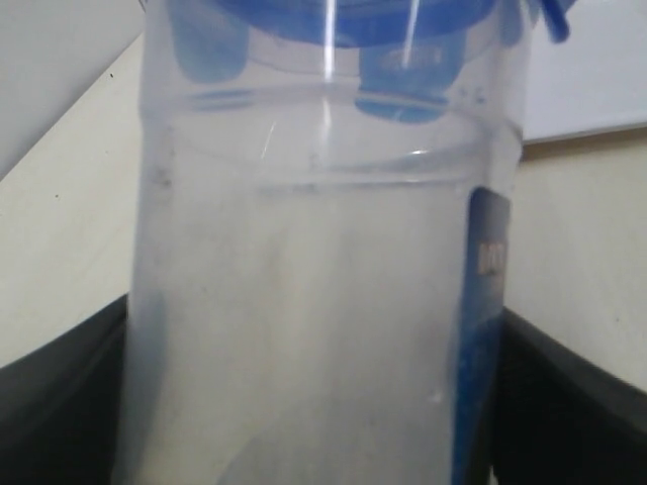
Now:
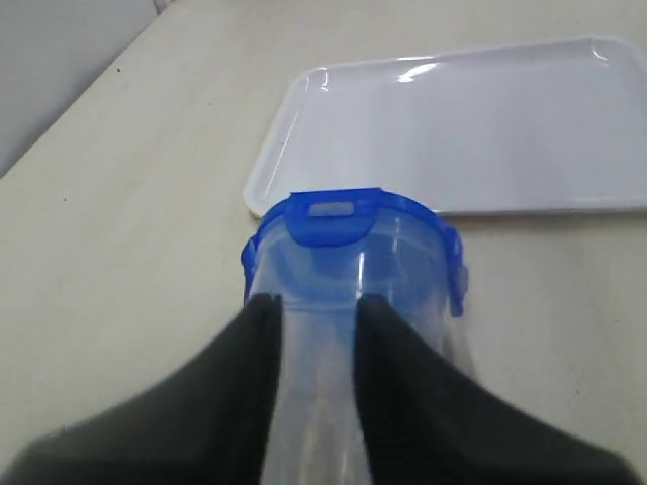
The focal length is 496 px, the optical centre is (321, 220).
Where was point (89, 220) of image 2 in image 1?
[82, 210]
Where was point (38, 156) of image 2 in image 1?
[34, 160]
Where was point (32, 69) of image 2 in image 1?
[24, 76]
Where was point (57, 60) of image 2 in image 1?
[49, 67]
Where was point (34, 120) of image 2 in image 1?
[30, 127]
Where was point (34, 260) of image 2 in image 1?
[28, 254]
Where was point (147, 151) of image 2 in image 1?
[139, 140]
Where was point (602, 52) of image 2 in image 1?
out of view
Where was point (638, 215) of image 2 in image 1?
out of view
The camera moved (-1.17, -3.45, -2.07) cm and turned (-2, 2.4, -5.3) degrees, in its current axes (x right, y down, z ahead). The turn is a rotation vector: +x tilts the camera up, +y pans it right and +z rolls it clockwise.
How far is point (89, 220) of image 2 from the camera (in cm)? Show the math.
Match in image 1: (82, 210)
Lens distortion: small
Without the rotation = (82, 210) rotated by (2, -2.4, 5.3) degrees = (58, 169)
Parallax in y = 169 − 220 = -51 px
Pixels from centre = 169 − 220 = -51 px
Depth = (focal length × move down − pixels from centre × move ahead) ÷ parallax = (496 × (-3.45) − (-51) × (-2.07)) ÷ (-51) = (-1711.2 − 105.57) ÷ (-51) = -1816.77 ÷ (-51) = 35.6 cm
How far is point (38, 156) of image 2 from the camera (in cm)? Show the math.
Match in image 1: (34, 160)
Lens distortion: small
Without the rotation = (34, 160) rotated by (2, -2.4, 5.3) degrees = (12, 112)
Parallax in y = 112 − 156 = -44 px
Pixels from centre = 112 − 220 = -108 px
Depth = (focal length × move down − pixels from centre × move ahead) ÷ parallax = (496 × (-3.45) − (-108) × (-2.07)) ÷ (-44) = (-1711.2 − 223.56) ÷ (-44) = -1934.76 ÷ (-44) = 44.0 cm
